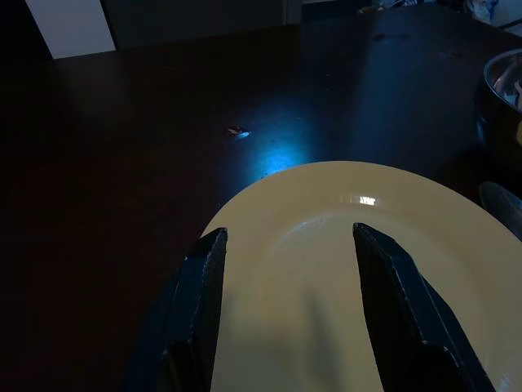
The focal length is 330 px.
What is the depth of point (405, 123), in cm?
33.3
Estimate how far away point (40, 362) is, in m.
0.173
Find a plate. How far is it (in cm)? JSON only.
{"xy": [294, 334], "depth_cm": 17.9}
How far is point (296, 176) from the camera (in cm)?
24.7
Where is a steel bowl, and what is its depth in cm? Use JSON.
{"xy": [506, 128], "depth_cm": 24.3}
